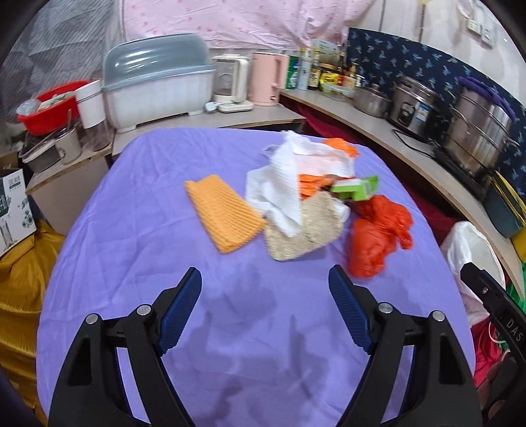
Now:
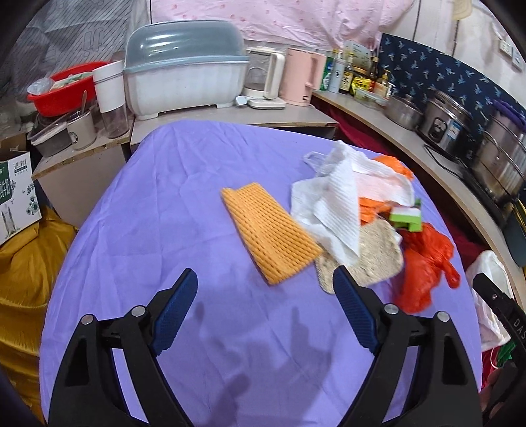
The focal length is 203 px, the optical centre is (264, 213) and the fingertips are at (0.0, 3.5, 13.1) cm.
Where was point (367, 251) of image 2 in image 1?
[309, 221]
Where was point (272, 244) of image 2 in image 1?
[224, 221]
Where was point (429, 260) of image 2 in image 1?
[380, 227]
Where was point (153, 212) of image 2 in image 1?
[130, 206]
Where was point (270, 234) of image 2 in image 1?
[222, 213]
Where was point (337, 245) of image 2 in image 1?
[280, 217]
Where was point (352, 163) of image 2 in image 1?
[294, 147]
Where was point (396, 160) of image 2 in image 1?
[342, 140]
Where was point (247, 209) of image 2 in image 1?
[205, 196]
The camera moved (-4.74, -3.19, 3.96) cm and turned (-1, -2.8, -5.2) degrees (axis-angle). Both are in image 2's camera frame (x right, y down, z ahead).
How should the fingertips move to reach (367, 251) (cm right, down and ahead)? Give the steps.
Same point in image 1: (309, 221)
Lens distortion: too large to triangulate
Depth ≈ 20.2 cm
Right of the camera ≈ 11.5 cm
Down from the camera ≈ 4.3 cm
Offset = (right, down, depth) - fingertips = (11.5, 4.3, 20.2) - (0.0, 3.5, 13.1) = (11.5, 0.8, 7.1) cm
Between the fingers? no
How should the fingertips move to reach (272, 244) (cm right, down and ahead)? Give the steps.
Same point in image 1: (224, 221)
Lens distortion: small
With the camera's turn undone = (224, 221) rotated by (1, 2.8, 5.2) degrees = (234, 214)
Parallax in x = 234 - 272 = -38 px
Pixels from centre = 234 - 264 = -30 px
Depth = (focal length · move right - pixels from centre · move ahead) / parallax = (203 · (-4.74) - (-30) · 3.96) / (-38) = (-962.22 - (-118.8)) / (-38) = -843.42 / (-38) = 22.2 cm
Right of the camera = (x - centre x) · depth / focal length = (272 - 264) · 22.2 / 203 = 0.9 cm
Down from the camera = (y - centre y) · depth / focal length = (244 - 213) · 22.2 / 203 = 3.4 cm
Offset = (right, down, depth) - fingertips = (0.9, 3.4, 22.2) - (0.0, 3.5, 13.1) = (0.9, -0.1, 9.1) cm
Between the fingers? no
